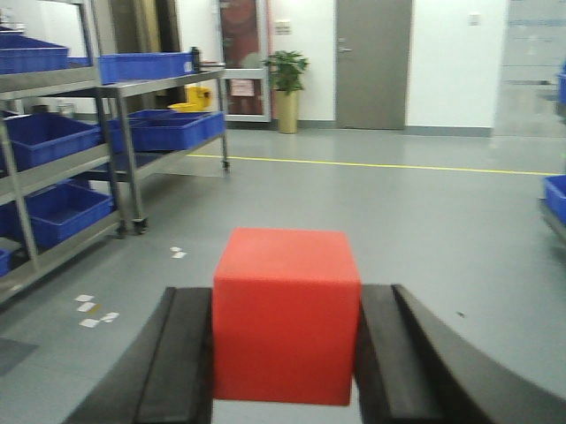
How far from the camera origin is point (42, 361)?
1.574 meters

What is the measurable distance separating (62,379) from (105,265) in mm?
803

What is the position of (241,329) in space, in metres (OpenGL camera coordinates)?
(-0.010, -0.033, -0.109)

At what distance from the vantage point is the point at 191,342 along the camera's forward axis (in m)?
0.092

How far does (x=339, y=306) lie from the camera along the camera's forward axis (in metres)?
0.105

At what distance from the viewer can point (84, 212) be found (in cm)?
221.7

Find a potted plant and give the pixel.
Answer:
(287, 75)

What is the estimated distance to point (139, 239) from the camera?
8.192 feet

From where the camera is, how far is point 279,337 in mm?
117

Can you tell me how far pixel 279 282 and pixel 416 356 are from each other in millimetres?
37

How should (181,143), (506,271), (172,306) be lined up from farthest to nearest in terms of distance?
1. (181,143)
2. (506,271)
3. (172,306)

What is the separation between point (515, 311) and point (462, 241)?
61.1cm

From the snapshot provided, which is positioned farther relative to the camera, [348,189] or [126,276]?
[348,189]

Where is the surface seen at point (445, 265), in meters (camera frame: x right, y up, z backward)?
(0.770, -0.330, -2.097)

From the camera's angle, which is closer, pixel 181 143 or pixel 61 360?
pixel 61 360

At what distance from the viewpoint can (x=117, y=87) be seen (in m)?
2.322

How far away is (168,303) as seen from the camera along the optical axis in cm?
10.4

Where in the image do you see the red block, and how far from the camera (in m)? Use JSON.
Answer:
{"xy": [286, 314], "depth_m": 0.115}

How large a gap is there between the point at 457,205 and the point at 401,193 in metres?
0.385
